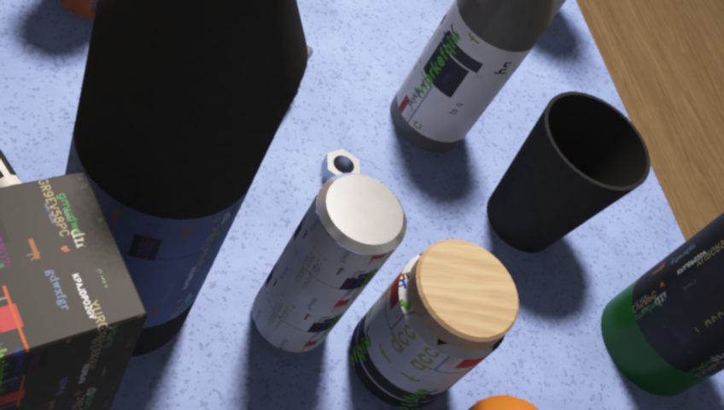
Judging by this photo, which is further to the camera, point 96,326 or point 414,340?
point 414,340

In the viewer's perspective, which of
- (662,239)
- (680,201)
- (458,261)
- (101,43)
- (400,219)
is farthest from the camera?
(680,201)

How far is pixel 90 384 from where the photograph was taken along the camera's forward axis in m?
0.352

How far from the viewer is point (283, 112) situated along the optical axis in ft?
1.183

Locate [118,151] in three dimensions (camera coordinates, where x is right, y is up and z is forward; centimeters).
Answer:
(-10.2, 2.2, 35.7)

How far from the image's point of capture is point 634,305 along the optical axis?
627mm

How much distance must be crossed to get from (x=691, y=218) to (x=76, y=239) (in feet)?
6.702

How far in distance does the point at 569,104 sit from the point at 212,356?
319 millimetres

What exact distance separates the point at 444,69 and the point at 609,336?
0.239m

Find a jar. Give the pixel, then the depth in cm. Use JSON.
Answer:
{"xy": [434, 324], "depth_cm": 47.9}

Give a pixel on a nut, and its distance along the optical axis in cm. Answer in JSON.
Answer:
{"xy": [341, 161], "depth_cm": 64.6}

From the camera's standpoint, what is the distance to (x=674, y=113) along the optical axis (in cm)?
236.3

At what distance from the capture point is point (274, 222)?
1.968 feet

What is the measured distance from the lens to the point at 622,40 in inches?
97.17

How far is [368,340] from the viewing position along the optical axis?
1.750 ft

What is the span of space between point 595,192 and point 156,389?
31.9cm

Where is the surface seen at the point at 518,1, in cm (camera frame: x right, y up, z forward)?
(10.7, 13.9, 58.0)

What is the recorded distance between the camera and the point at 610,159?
65.1cm

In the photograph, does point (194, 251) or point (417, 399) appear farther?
point (417, 399)
